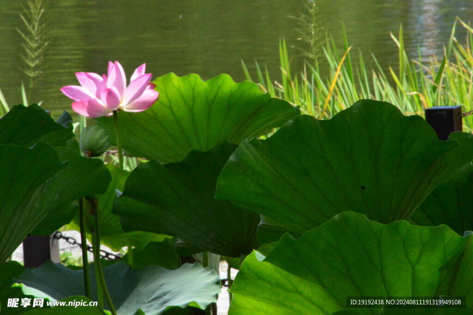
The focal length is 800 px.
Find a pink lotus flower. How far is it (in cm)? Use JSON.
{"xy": [112, 92], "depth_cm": 185.5}
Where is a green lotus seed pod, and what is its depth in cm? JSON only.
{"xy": [94, 140], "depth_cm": 167.6}
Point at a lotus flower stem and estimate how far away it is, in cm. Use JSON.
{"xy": [84, 249], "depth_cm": 163.3}
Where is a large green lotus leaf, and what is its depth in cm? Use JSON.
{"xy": [197, 117], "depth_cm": 200.6}
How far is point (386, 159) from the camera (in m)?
1.589
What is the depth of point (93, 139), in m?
1.676
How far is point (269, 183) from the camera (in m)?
1.604
